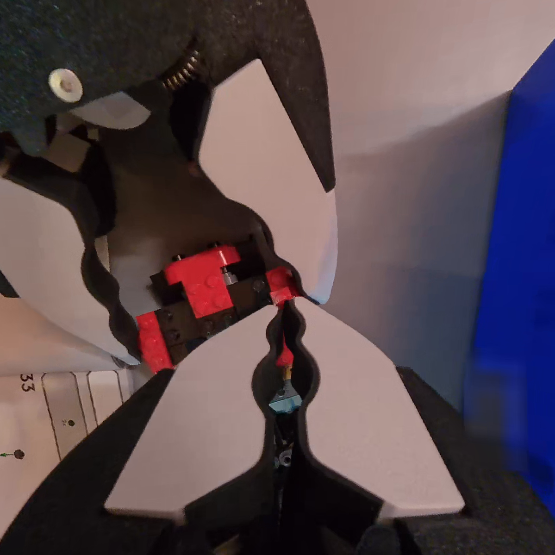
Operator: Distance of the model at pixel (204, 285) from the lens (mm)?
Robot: Somewhere near 149 millimetres.
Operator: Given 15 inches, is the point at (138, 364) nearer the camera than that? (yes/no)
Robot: yes
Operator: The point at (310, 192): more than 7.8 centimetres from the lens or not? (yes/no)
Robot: yes
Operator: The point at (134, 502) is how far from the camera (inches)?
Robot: Somewhere near 2.4 inches.
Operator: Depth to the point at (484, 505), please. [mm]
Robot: The point at (484, 505) sits about 57 millimetres away.
